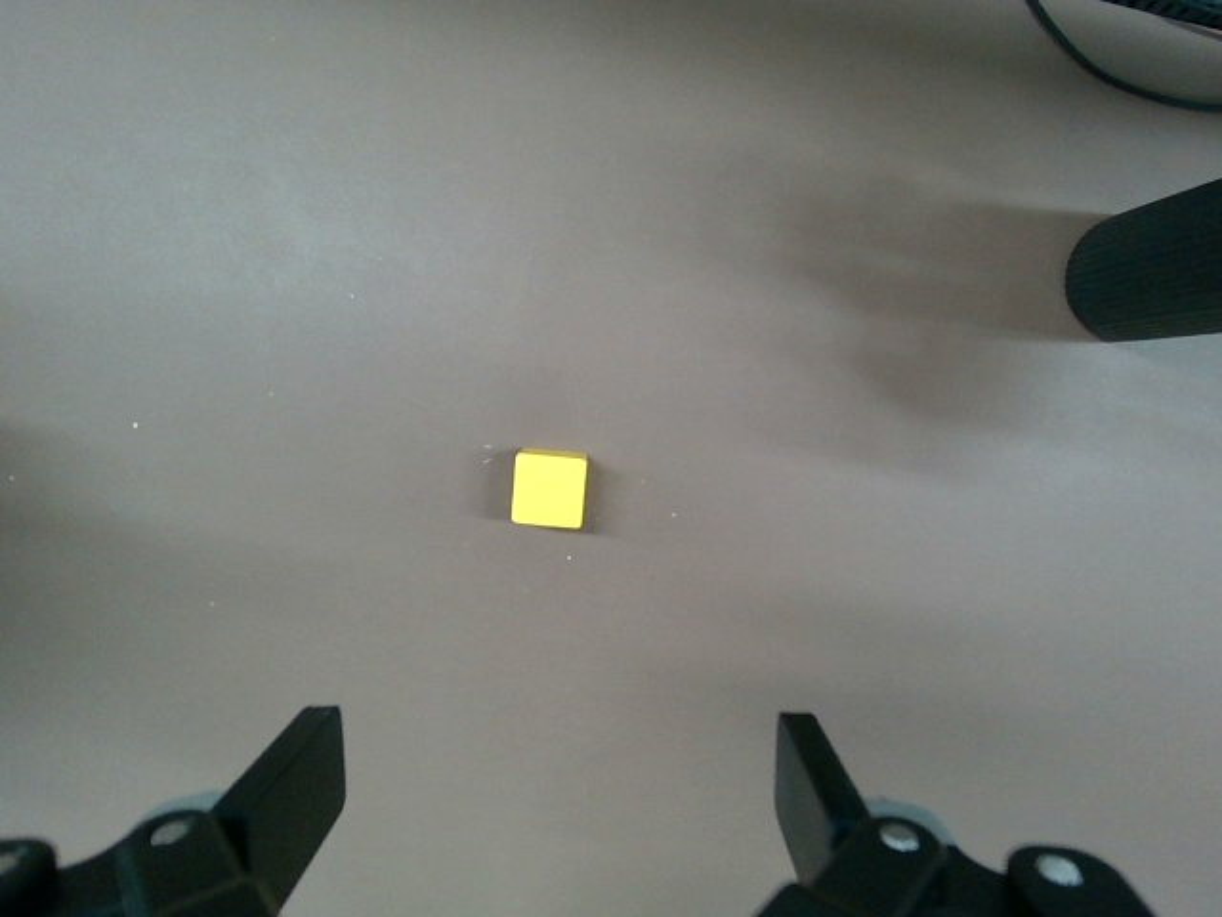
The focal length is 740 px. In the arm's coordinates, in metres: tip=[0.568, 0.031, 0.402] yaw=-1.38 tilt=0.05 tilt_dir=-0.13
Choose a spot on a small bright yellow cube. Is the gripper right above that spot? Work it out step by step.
Small bright yellow cube: pixel (548, 478)
Going straight down, the gripper lands at: (588, 503)
Error right in the image: about -0.027 m
Error up in the image: about 0.024 m
Image right, in the arm's axes = (cos(yaw), sin(yaw)) = (cos(-1.38), sin(-1.38)) = (0.190, -0.982)
Image up, in the arm's axes = (-sin(yaw), cos(yaw)) = (0.982, 0.190)
Move = error right * image right + error up * image up = -0.027 * (0.190, -0.982) + 0.024 * (0.982, 0.190) = (0.018, 0.031) m
Target = tip + move = (0.568, 0.031) + (0.018, 0.031) = (0.586, 0.062) m
Length of the move = sqrt(0.018^2 + 0.031^2) = 0.036 m
Lined up (within 0.02 m)? 0.036 >= 0.02, so no
